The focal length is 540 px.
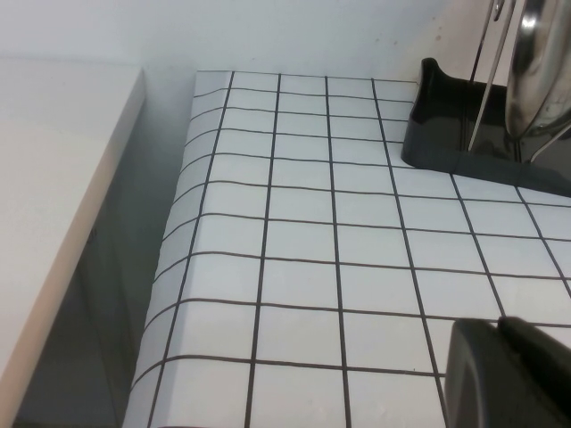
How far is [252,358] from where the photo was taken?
30.7cm

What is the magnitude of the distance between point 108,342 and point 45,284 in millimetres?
411

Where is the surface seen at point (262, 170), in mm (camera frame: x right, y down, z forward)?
(-16, -42, 449)

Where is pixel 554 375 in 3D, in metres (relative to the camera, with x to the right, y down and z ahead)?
(0.044, 0.025, 0.087)

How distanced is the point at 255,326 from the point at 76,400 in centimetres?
48.8

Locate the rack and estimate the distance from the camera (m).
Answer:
[446, 133], 0.526 m

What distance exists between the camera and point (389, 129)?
51.2 cm

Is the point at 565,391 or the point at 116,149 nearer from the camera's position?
the point at 565,391

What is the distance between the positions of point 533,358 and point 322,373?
221 mm

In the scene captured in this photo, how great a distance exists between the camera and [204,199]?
0.417 metres

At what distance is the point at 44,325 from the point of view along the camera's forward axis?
1.039 ft

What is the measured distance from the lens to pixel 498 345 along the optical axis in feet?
0.315

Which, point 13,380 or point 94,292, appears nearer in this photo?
point 13,380

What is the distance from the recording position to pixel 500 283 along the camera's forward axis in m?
0.364

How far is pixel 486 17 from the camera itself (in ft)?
1.800

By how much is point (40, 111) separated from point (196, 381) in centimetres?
31.9

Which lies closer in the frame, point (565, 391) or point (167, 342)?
point (565, 391)

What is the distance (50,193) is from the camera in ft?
1.299
